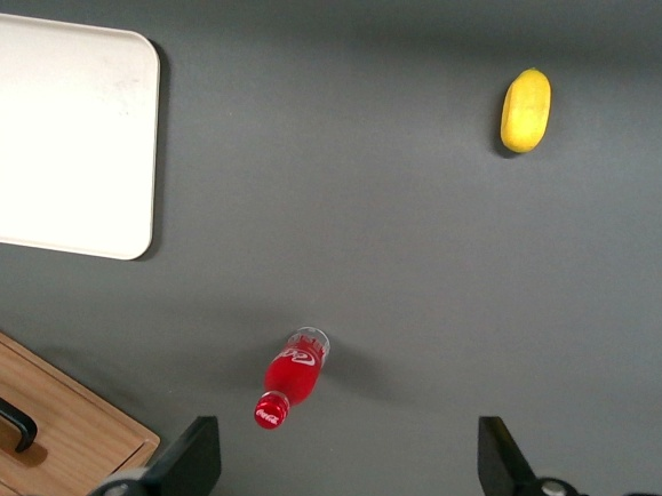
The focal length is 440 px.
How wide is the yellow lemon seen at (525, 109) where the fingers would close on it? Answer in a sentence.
To fit around the yellow lemon seen at (525, 109), the fingers should spread 5.1 cm.
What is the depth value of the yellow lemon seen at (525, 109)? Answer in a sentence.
The yellow lemon seen at (525, 109) sits 47.1 cm from the camera.
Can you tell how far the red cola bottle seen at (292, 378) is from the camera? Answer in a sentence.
The estimated depth of the red cola bottle seen at (292, 378) from the camera is 43.5 cm.
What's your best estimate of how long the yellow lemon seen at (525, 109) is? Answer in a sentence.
A ruler laid along the yellow lemon seen at (525, 109) would read about 9.1 cm.
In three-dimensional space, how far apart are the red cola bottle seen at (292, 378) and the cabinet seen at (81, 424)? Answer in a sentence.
Measured point to point, the red cola bottle seen at (292, 378) and the cabinet seen at (81, 424) are 30.8 cm apart.
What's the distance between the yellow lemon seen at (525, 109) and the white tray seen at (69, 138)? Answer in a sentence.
The yellow lemon seen at (525, 109) and the white tray seen at (69, 138) are 54.2 cm apart.
